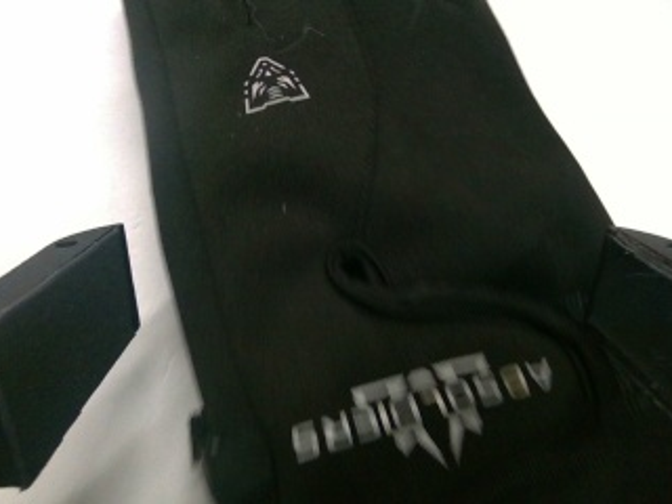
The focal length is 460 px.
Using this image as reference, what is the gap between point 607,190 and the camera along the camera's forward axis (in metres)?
0.146

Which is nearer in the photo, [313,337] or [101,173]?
[313,337]

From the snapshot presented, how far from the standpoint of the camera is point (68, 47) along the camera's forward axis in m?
0.135

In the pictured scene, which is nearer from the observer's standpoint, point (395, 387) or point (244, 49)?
point (395, 387)

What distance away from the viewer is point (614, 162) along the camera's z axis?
0.150 m

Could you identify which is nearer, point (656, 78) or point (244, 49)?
point (244, 49)

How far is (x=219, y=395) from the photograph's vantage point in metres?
0.085

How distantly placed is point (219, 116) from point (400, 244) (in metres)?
0.053

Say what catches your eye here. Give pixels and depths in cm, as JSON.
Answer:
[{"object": "glove", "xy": [391, 158], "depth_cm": 10.7}]

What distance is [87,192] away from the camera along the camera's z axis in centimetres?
12.0

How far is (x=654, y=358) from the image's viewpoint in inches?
2.60

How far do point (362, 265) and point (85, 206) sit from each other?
0.246 feet

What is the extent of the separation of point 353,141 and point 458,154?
25 millimetres

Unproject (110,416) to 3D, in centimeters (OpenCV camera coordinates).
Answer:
(-4.3, 3.2, 8.6)

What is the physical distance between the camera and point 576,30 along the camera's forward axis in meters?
0.168

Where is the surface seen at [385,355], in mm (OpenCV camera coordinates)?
(10, 20, 88)

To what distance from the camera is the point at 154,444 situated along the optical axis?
0.085 meters

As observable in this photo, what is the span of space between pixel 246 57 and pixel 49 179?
0.062m
